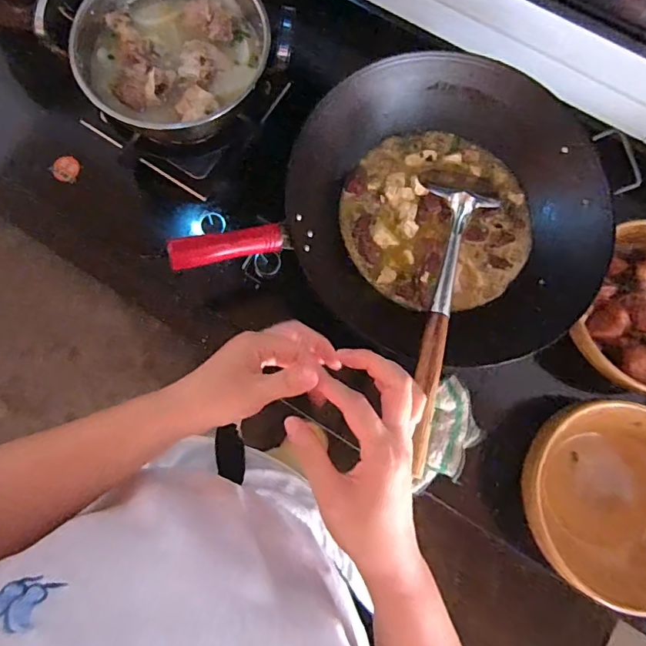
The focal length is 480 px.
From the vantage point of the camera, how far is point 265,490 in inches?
19.77

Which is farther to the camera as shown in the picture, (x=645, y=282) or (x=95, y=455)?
(x=645, y=282)

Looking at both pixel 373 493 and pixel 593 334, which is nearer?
pixel 373 493

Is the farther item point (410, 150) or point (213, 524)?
point (410, 150)

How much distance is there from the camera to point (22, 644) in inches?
8.07

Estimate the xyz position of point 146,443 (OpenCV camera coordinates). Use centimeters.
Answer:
(-13.9, 9.2, 37.0)

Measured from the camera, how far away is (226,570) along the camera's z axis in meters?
0.32

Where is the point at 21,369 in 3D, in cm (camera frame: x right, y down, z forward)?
(-91.5, 13.8, 136.4)

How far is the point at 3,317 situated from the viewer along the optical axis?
4.488ft

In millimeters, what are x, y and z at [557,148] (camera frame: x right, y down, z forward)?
(284, -219, 610)

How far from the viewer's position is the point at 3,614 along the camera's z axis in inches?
8.43

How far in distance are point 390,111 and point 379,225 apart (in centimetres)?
14.9

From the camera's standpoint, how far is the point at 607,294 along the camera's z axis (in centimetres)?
70.0

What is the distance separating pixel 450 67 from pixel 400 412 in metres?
0.46

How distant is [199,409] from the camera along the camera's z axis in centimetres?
38.1

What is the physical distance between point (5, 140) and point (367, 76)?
651 mm

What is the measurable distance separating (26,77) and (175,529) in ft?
3.13

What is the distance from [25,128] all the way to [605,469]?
1.10 metres

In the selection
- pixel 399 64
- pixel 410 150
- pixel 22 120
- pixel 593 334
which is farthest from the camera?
pixel 22 120

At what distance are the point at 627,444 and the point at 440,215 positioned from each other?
37.5 cm

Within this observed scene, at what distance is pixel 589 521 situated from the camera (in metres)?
0.70

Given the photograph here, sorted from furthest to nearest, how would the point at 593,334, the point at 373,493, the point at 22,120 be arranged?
1. the point at 22,120
2. the point at 593,334
3. the point at 373,493

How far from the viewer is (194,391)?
1.248ft
